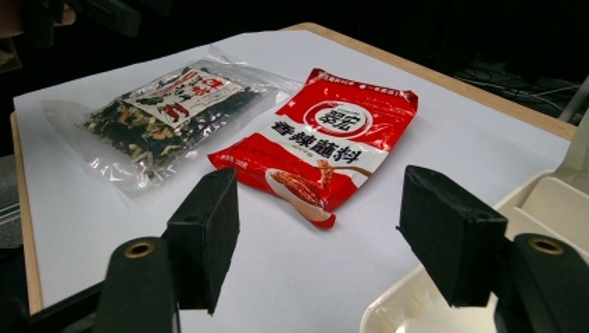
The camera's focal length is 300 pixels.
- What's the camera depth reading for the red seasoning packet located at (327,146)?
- Around 33.2 cm.
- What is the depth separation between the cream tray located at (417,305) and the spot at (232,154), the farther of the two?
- Roughly 10.3 cm.
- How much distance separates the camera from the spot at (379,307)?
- That's 16.4 cm.
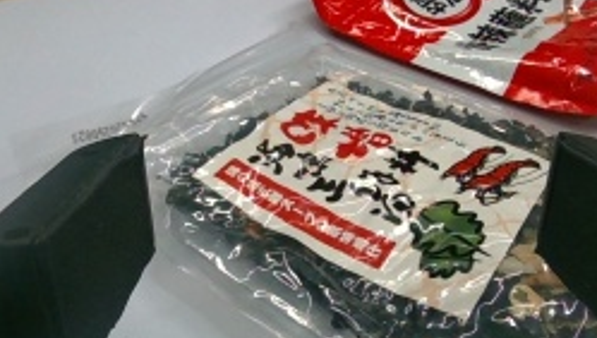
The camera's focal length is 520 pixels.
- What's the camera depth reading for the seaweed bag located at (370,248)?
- Around 18.5 cm.
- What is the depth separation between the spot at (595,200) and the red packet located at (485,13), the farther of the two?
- Roughly 27.0 cm.
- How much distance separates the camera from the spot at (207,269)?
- That's 18.9 cm.
